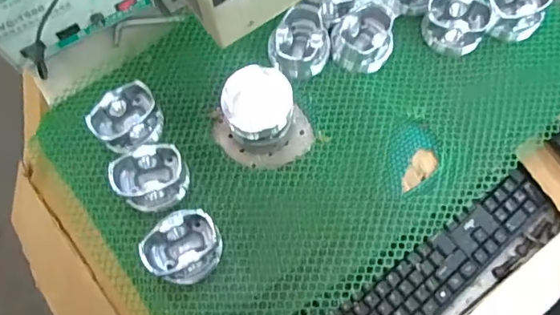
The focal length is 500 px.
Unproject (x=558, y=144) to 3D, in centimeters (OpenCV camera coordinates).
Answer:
(37.1, -1.7, 66.1)

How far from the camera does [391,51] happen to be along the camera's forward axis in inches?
26.15

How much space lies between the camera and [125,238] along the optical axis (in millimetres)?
605

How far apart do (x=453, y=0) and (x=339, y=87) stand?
189mm

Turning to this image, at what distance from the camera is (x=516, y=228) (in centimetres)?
67.0

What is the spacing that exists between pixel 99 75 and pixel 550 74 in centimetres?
60.9

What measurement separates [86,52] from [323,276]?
454mm

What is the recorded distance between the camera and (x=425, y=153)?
2.032ft

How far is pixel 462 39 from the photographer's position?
2.100 ft

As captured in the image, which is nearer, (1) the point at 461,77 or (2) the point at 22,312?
(1) the point at 461,77

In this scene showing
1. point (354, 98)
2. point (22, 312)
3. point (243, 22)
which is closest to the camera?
point (243, 22)

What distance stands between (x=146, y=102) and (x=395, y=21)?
349 millimetres

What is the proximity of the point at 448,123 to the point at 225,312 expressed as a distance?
0.36 metres

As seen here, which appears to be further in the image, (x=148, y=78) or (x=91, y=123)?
(x=148, y=78)

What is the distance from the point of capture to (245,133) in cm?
58.3

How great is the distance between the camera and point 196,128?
644 mm

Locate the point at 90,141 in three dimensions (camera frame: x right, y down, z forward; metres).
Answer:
(-0.244, -0.021, 0.653)

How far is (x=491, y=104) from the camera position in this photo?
641 mm

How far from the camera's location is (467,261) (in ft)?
2.15

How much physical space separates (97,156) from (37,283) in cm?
88.0

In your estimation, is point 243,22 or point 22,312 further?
point 22,312

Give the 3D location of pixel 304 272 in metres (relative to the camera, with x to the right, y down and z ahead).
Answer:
(0.028, 0.131, 0.572)

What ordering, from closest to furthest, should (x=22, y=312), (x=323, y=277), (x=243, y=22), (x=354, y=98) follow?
(x=243, y=22), (x=323, y=277), (x=354, y=98), (x=22, y=312)
